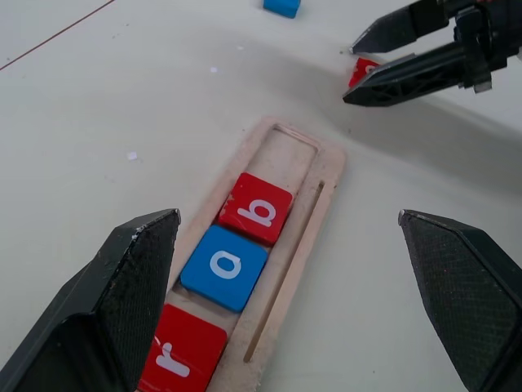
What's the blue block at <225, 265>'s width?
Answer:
3.1 centimetres.
